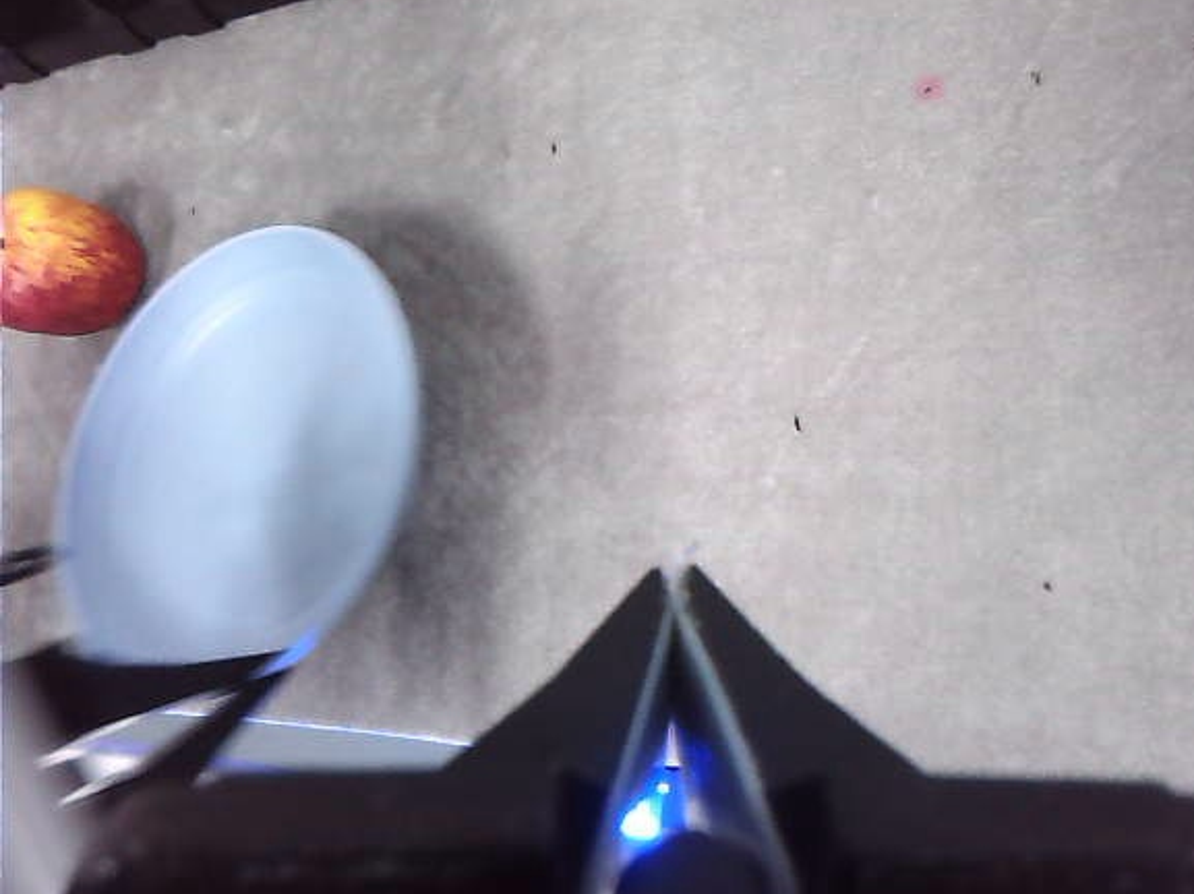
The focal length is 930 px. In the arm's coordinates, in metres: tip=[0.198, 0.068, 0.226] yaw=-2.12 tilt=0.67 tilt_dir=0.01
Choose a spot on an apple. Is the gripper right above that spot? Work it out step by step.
Apple: pixel (69, 257)
Spot straight below the gripper: (907, 589)
Gap right in the image ≈ -0.387 m
Gap up in the image ≈ 0.152 m
Image right, in the arm's axes = (cos(yaw), sin(yaw)) = (cos(-2.12), sin(-2.12)) = (-0.522, -0.853)
Image up, in the arm's axes = (-sin(yaw), cos(yaw)) = (0.853, -0.522)
Move = gap right × image right + gap up × image up = -0.387 × (-0.522, -0.853) + 0.152 × (0.853, -0.522) = (0.332, 0.251) m
New position = tip + move = (0.198, 0.068) + (0.332, 0.251) = (0.530, 0.319) m
Distance to move = √(0.332² + 0.251²) = 0.416 m
Lined up (within 0.02 m)? 0.416 ≥ 0.02, so no
